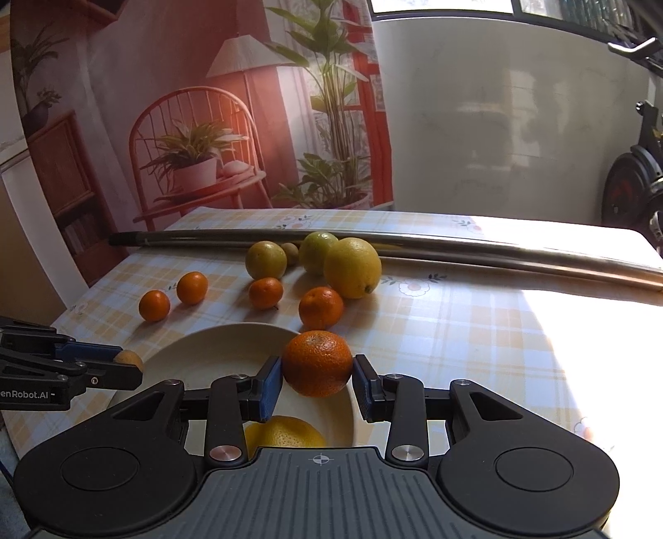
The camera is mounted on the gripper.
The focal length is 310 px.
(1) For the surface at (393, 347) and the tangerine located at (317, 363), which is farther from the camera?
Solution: My answer is the surface at (393, 347).
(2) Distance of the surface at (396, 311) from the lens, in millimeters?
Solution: The camera is 276 mm from the surface at (396, 311).
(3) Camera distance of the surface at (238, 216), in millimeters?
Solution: Roughly 552 mm.
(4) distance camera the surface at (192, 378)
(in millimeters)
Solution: Somewhere near 244 mm.
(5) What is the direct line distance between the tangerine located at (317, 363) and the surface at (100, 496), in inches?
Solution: Approximately 3.9 in.
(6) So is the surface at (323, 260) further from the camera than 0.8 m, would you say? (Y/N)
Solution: N.
